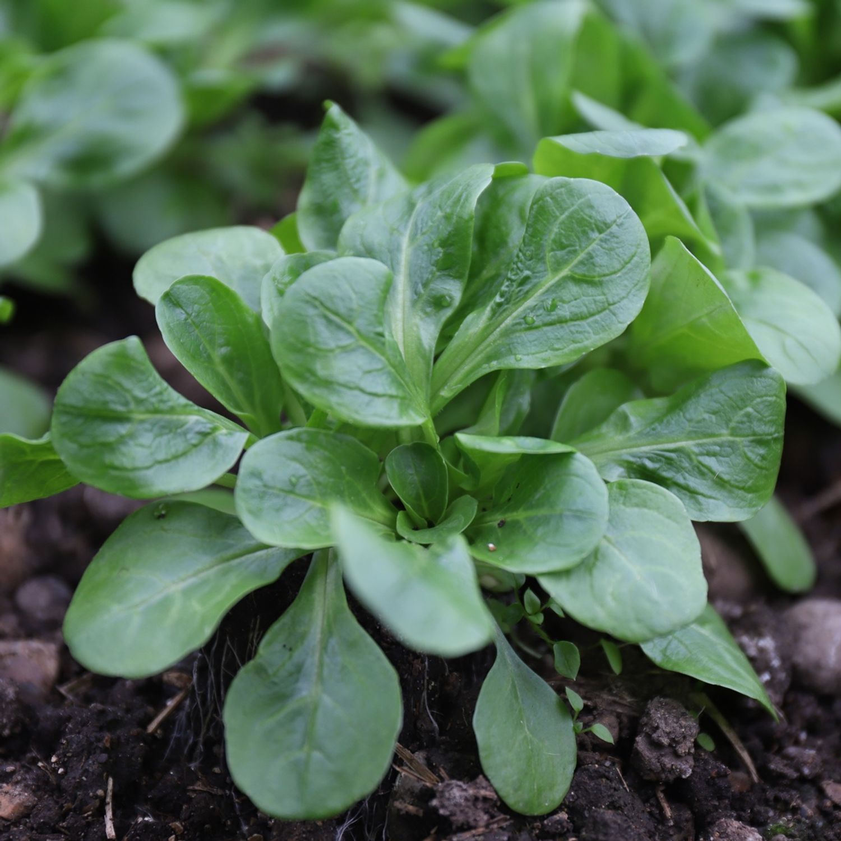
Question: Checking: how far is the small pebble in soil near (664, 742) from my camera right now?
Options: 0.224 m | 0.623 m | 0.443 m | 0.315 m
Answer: 0.224 m

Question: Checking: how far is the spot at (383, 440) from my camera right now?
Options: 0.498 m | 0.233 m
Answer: 0.233 m

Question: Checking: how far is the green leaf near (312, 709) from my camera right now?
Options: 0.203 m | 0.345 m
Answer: 0.203 m

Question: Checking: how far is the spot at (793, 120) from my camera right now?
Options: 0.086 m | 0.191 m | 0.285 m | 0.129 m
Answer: 0.285 m

